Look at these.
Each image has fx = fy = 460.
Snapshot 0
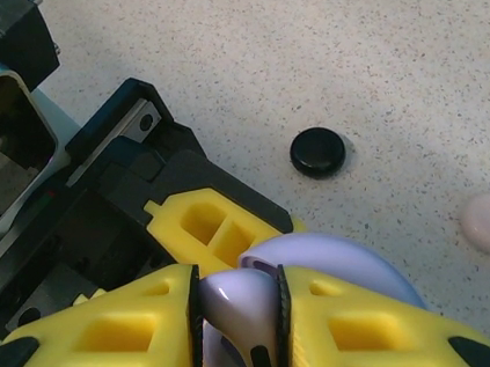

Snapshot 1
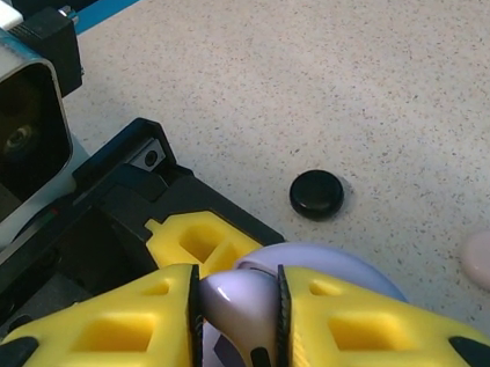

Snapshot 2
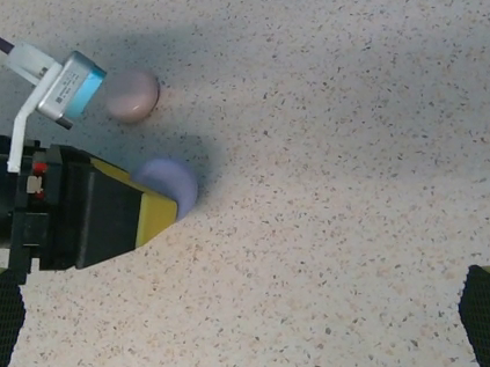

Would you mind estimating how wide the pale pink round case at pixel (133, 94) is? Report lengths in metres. ~0.050 metres
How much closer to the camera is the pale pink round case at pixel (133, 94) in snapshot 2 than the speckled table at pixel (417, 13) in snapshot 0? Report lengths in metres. 0.115 metres
